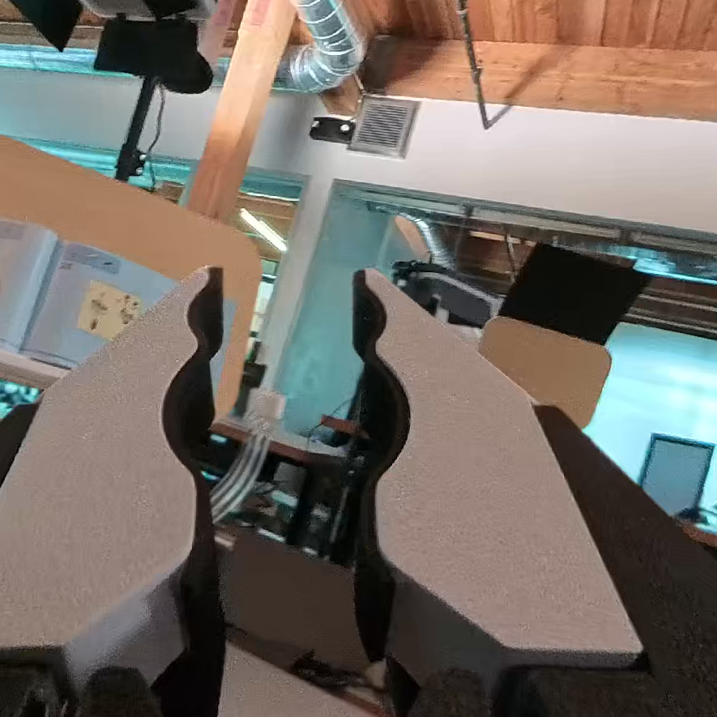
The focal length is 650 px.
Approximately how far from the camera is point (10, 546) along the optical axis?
71 millimetres

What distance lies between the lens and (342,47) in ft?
10.627

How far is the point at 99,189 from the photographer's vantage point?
0.650 meters

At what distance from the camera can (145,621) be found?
0.067 m

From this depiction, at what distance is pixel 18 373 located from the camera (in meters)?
0.557

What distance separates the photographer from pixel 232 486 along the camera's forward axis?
0.771 meters

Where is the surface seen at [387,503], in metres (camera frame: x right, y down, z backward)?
(0.003, 0.017, -0.081)

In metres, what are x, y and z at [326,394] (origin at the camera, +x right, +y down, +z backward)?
(-0.264, 0.237, -4.436)

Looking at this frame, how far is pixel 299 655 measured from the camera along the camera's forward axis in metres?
0.557

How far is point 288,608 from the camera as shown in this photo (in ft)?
2.090

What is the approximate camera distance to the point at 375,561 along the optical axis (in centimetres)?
7.6

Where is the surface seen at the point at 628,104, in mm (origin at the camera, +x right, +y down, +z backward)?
(1529, -1492, -3953)
